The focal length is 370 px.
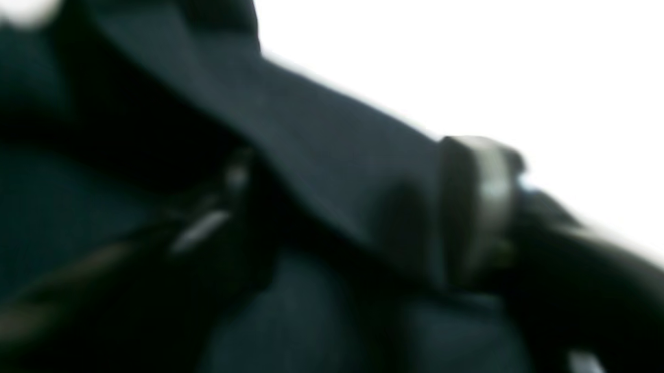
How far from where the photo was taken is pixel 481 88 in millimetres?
177

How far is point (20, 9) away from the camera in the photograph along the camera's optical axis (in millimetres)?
138

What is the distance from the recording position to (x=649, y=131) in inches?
7.78

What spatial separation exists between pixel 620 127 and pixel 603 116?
0.042ft

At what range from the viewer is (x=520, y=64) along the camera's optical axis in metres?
0.185

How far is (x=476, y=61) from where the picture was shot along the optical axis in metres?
0.179

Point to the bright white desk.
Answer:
(573, 35)

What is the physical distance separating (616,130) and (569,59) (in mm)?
48

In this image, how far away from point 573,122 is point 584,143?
0.013 metres

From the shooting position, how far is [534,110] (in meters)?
0.182

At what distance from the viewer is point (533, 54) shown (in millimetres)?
188

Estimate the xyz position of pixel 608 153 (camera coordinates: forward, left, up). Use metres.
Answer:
(0.188, -0.150, 0.018)

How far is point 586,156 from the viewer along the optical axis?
0.185 meters

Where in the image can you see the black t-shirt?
[304,129]

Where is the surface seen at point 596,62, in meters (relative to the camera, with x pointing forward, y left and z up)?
(0.197, -0.151, 0.071)

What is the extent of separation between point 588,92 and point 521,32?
0.168 feet
